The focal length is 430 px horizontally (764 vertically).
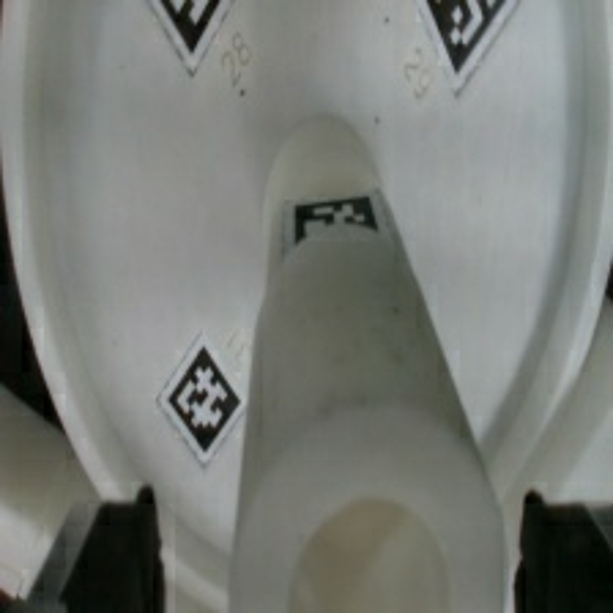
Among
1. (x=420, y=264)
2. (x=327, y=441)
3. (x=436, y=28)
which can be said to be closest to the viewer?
(x=327, y=441)

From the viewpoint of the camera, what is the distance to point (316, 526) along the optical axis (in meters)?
0.06

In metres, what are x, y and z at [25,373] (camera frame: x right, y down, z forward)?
(-0.112, 0.016, 0.170)

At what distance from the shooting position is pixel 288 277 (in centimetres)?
8.8

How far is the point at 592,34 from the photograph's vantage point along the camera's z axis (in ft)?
0.47

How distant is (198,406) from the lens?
17.4cm

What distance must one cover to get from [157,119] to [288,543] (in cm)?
11.1

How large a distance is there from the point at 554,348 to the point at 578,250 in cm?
2.4

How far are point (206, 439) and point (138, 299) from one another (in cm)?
4.2

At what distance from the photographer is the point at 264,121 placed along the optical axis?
5.86 inches

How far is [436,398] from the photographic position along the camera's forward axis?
6.4cm

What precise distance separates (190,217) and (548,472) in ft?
0.48

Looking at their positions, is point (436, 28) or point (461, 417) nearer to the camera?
point (461, 417)

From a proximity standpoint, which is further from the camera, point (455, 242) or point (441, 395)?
point (455, 242)

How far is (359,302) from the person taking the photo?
74mm

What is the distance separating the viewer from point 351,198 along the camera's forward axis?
0.383 ft

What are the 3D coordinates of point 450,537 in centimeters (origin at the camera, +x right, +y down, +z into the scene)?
(2.1, 2.0, 6.4)

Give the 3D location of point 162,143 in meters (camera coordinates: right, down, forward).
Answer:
(-0.051, -0.030, 0.148)

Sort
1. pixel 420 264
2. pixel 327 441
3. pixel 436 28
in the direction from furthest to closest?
pixel 420 264, pixel 436 28, pixel 327 441

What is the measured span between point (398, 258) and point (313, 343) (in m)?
0.03

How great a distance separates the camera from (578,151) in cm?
15.7

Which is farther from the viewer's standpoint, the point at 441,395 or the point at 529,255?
the point at 529,255

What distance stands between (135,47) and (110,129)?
0.059ft
